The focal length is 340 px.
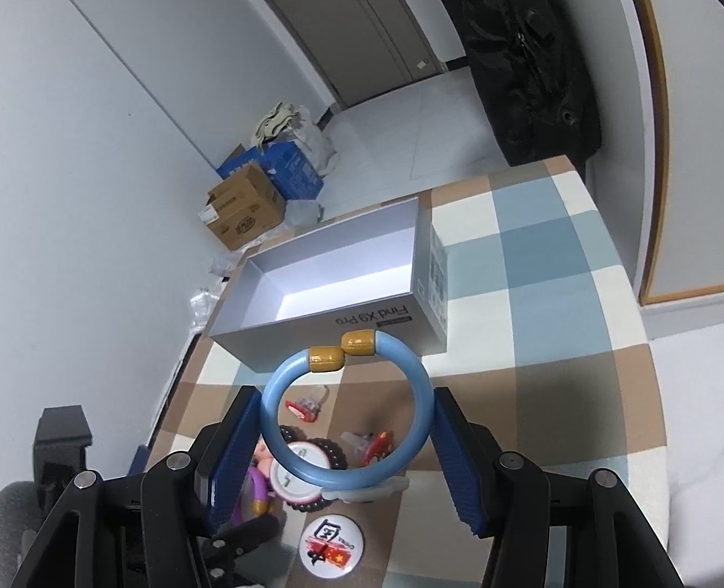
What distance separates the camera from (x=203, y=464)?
2.64 inches

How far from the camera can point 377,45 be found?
6.257ft

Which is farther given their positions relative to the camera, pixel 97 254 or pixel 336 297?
pixel 97 254

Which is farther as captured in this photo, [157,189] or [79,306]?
[157,189]

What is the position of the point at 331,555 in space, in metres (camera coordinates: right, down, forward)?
(-0.016, 0.149, 0.152)

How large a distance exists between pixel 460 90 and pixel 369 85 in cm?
83.3

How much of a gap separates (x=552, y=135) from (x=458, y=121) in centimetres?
117.6

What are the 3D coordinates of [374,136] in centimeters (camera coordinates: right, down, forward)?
(7.2, -84.8, 169.3)

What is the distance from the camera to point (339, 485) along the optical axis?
9.9 centimetres

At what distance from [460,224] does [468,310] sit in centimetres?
9.9

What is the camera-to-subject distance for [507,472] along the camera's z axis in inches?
2.62

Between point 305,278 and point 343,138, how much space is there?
1.821 metres

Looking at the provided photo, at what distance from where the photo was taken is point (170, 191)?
1109mm

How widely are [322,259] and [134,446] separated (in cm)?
101.1

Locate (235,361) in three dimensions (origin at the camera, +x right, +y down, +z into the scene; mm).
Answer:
(-129, 68, 326)

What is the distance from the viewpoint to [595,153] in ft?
1.421

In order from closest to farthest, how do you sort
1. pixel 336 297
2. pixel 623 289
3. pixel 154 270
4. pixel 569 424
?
pixel 569 424 → pixel 623 289 → pixel 336 297 → pixel 154 270

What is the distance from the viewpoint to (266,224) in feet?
3.931

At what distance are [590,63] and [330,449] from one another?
0.522 m

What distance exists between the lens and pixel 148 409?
912 millimetres

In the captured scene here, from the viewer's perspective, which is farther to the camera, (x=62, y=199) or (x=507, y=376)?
(x=62, y=199)

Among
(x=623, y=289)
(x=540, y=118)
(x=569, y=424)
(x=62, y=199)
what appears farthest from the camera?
(x=62, y=199)

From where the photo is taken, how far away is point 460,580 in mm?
120
